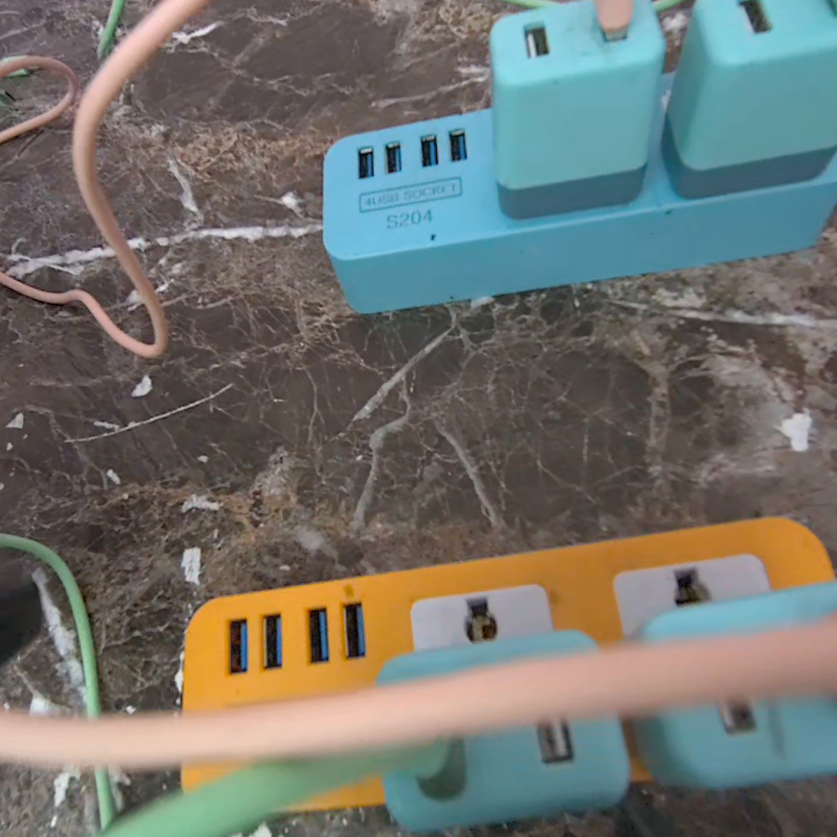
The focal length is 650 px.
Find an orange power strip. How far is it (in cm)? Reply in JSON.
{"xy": [307, 639], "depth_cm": 16.6}
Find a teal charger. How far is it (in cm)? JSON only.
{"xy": [557, 767], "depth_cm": 10.4}
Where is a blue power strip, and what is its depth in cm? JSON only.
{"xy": [422, 242], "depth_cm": 20.3}
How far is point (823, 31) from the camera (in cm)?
14.6
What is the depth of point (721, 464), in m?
0.190
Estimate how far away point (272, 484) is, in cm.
21.7
